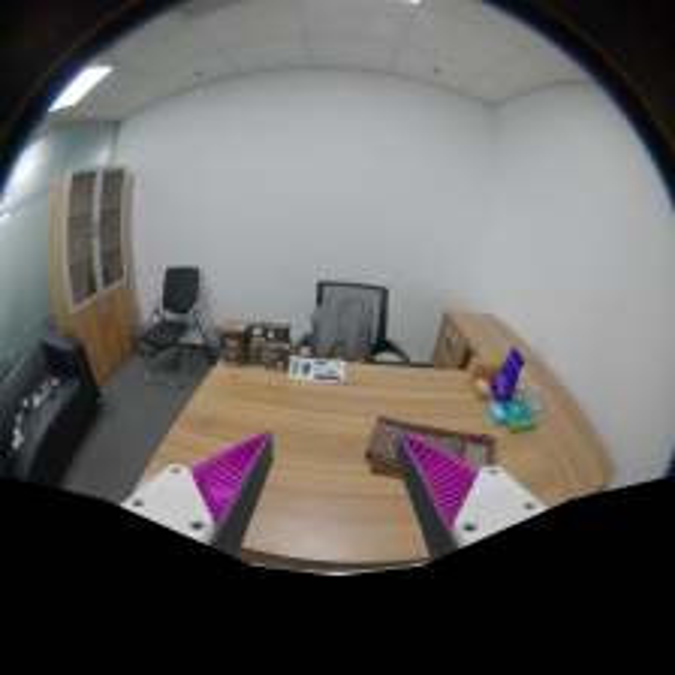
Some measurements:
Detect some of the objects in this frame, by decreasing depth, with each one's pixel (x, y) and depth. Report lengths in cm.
black office chair: [182, 284], 184.4 cm
black office chair: [372, 296], 149.6 cm
wooden cabinet: [453, 351], 147.0 cm
gray backpack: [342, 326], 137.0 cm
brown cardboard box: [477, 372], 93.5 cm
brown cardboard box: [275, 357], 88.4 cm
brown cardboard box: [233, 335], 84.9 cm
blue packet: [501, 387], 82.8 cm
blue packet: [495, 411], 75.4 cm
green box: [519, 417], 70.9 cm
brown woven basket: [480, 450], 60.7 cm

